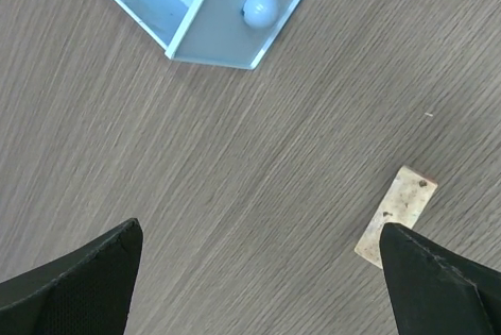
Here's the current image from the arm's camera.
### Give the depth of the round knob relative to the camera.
The round knob sits about 0.205 m away.

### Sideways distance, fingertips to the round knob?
Roughly 0.003 m left.

